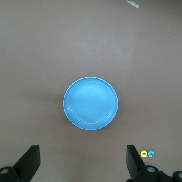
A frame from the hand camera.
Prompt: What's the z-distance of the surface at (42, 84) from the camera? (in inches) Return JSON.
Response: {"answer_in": 21.6}

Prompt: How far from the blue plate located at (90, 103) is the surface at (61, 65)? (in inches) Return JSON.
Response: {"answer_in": 7.0}

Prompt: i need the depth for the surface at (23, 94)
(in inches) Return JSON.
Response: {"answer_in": 21.8}

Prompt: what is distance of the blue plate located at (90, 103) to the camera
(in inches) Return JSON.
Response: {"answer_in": 21.7}

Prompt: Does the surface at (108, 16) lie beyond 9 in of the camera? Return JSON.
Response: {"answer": true}

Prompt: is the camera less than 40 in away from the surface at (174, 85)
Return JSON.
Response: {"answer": true}

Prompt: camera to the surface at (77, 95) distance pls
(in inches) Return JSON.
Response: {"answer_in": 21.5}

